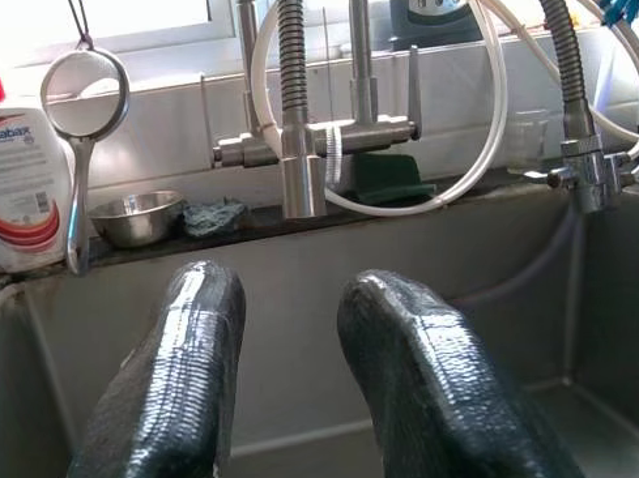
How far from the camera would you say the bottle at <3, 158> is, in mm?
405 millimeters.

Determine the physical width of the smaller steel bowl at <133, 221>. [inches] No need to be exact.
3 inches

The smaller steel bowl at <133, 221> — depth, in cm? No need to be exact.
Estimated at 44 centimeters.

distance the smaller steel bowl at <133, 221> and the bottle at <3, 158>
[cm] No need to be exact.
Somewhere around 11 centimeters.

